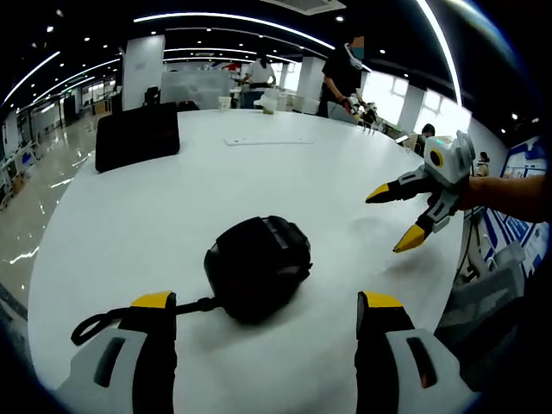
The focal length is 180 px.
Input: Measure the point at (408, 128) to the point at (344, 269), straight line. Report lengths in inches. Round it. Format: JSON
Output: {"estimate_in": 233}
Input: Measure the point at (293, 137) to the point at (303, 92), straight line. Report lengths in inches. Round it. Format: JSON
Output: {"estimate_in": 240}
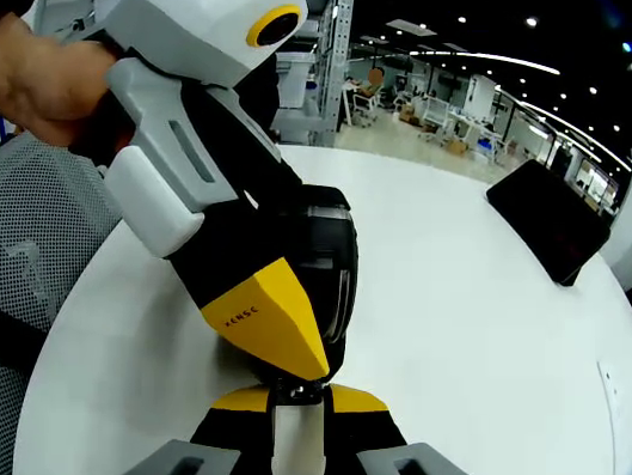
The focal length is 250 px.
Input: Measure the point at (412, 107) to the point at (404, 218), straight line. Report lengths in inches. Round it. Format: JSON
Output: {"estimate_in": 196}
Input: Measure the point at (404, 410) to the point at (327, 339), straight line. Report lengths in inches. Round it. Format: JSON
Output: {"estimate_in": 3}
